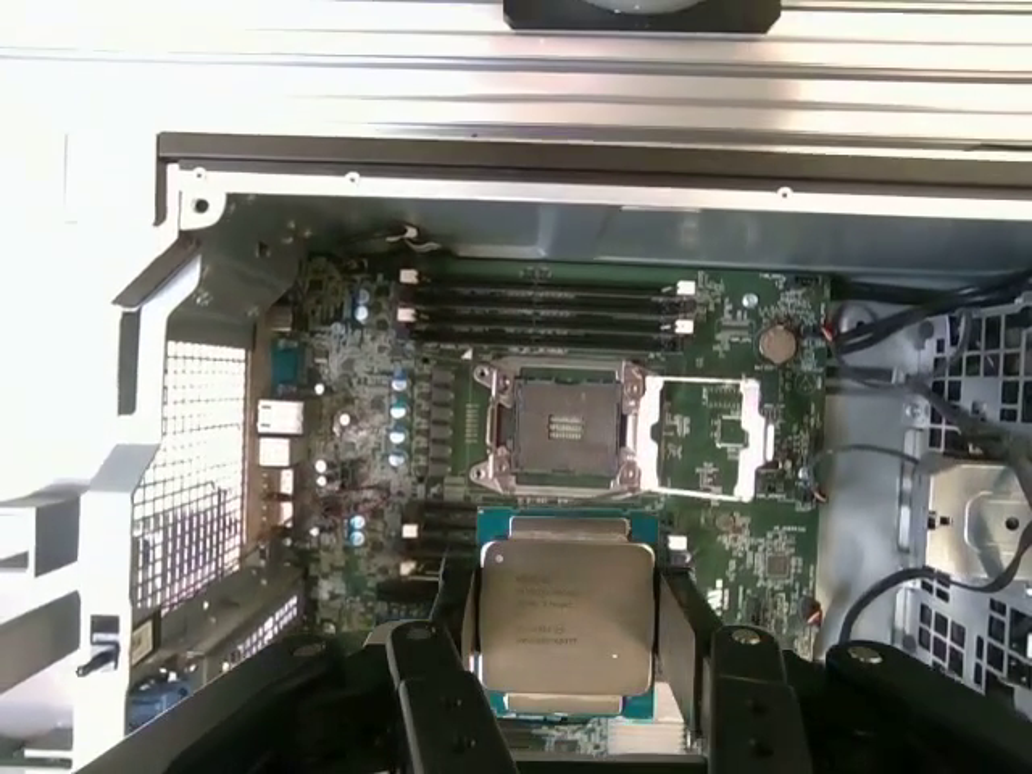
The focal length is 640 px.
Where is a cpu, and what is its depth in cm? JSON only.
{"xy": [565, 620], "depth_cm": 15.6}
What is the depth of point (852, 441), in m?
0.367
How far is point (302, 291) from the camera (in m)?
0.354
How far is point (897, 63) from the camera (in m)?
0.368
